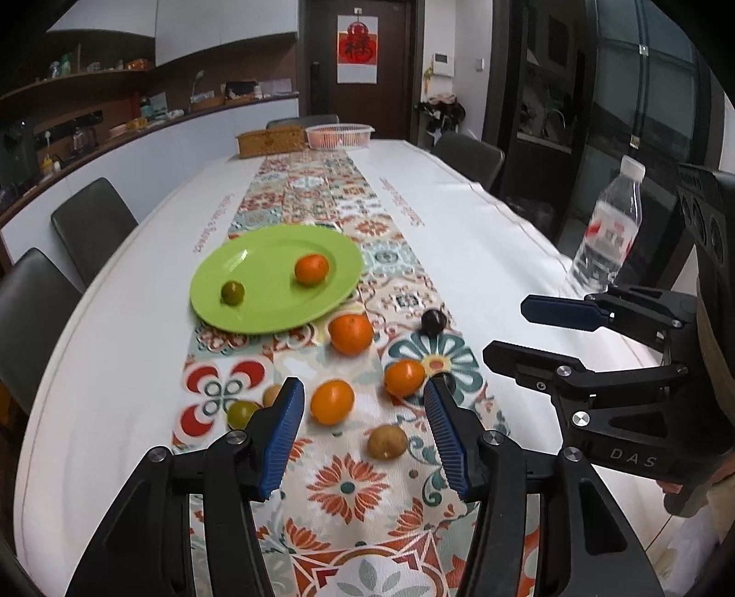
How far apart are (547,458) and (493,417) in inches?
6.48

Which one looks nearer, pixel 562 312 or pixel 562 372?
pixel 562 372

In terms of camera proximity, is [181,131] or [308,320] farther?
[181,131]

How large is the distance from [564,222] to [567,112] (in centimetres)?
198.0

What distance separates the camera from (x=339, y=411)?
0.20 meters

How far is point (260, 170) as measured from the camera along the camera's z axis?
0.74m

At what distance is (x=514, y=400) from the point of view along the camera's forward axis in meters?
0.23

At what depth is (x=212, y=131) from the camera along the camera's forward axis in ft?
4.77

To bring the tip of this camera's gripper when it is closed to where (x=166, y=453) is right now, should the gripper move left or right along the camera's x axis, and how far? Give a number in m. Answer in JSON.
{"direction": "left", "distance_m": 0.060}

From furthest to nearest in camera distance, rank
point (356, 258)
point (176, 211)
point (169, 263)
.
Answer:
1. point (176, 211)
2. point (169, 263)
3. point (356, 258)

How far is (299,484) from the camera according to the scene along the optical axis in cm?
17.6

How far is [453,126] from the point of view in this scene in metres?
1.77

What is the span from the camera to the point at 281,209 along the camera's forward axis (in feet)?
1.67

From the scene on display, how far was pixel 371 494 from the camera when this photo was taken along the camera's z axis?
0.565 ft

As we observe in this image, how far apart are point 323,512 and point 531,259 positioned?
1.491ft

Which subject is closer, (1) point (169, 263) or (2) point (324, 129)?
(1) point (169, 263)

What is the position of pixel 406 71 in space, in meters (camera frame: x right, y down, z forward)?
(0.359, -2.051, 1.736)

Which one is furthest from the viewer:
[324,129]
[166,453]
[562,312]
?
[324,129]

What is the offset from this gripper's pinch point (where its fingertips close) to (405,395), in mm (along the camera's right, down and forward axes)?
(34, 34, 92)

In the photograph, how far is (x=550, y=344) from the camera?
27.4 centimetres

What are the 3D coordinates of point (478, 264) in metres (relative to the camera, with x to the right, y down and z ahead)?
(0.166, -0.069, 0.383)

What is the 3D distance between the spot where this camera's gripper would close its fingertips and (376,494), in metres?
0.10

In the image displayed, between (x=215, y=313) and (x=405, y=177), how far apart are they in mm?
588

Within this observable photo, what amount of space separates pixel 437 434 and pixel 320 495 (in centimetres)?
12.6

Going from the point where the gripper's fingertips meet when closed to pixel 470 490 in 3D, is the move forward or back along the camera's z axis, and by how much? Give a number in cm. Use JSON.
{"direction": "back", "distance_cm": 6.9}

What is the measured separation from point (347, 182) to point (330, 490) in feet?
2.06

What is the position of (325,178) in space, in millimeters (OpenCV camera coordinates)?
(-98, -336, 650)
